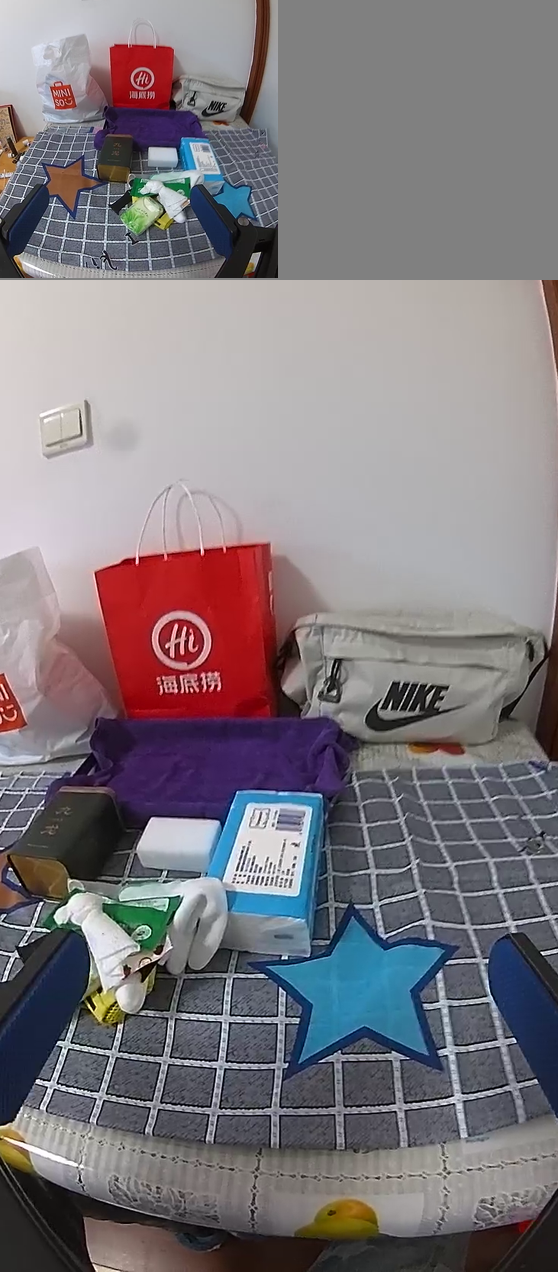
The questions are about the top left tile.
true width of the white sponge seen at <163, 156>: 57 mm.
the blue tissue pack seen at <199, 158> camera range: 392 mm.
